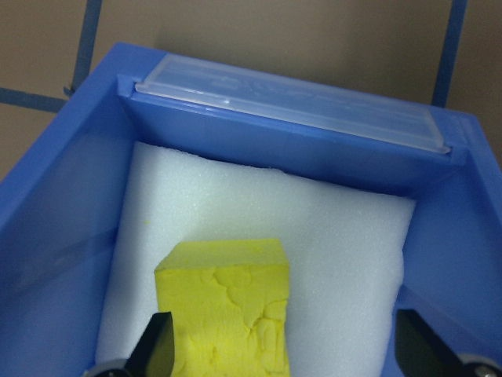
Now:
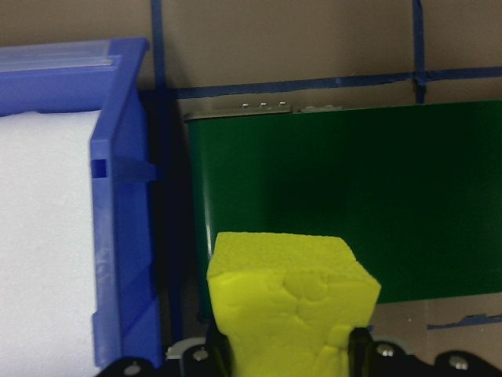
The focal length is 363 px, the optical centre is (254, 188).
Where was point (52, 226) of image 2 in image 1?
hidden
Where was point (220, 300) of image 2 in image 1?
moved
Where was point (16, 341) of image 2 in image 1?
out of view
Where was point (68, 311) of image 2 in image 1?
out of view
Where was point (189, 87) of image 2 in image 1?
hidden
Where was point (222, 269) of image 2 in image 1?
moved
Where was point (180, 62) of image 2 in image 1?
hidden
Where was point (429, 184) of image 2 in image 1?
out of view
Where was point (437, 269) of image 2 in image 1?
out of view
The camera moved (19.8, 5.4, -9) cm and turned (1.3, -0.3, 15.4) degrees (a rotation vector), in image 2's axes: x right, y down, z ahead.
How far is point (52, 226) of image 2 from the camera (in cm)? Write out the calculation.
Match in image 1: hidden, so can't triangulate
Estimated depth ≈ 30.5 cm
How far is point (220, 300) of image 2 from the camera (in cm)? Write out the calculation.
Match in image 1: it moved, so can't triangulate
Estimated depth ≈ 13.5 cm
